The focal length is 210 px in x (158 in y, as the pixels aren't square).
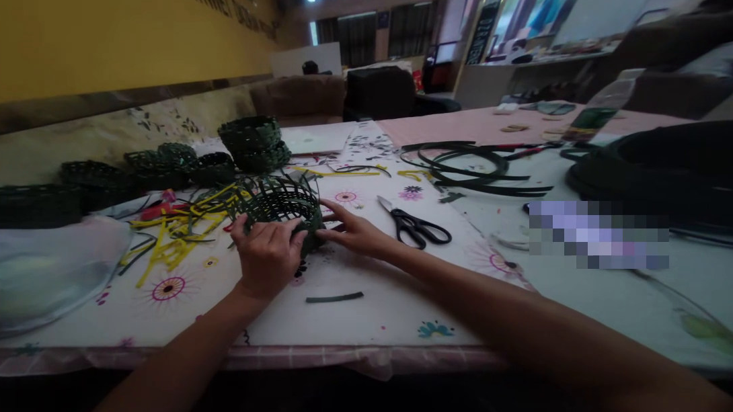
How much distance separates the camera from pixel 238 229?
0.812 ft

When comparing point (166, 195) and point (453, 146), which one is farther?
point (453, 146)

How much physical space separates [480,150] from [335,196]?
1.689 feet

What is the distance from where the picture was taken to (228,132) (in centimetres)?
51.8

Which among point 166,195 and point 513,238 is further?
point 166,195

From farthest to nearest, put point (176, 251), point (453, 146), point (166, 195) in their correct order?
point (453, 146), point (166, 195), point (176, 251)

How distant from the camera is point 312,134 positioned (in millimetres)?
963

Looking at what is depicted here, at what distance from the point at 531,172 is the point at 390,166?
1.104 feet

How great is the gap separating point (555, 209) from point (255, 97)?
1925mm

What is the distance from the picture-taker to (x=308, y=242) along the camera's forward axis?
1.078 feet

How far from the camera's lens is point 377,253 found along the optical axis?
0.997ft

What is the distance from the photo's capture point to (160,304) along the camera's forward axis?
0.878 feet

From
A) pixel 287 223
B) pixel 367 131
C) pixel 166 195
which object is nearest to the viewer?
pixel 287 223

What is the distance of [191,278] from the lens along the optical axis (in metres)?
0.31

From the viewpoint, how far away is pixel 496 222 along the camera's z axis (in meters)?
0.47

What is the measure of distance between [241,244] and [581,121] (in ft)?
3.14

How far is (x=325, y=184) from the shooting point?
1.916ft

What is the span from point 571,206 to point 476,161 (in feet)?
0.95

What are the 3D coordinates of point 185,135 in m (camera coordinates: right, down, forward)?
(-0.917, -0.480, 0.870)

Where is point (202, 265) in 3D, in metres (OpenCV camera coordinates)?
(-0.304, 0.149, 0.334)

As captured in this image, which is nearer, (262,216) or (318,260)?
(318,260)

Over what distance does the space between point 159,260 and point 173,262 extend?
0.04 metres

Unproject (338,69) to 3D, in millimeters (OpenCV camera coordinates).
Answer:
(-352, -2240, 2536)
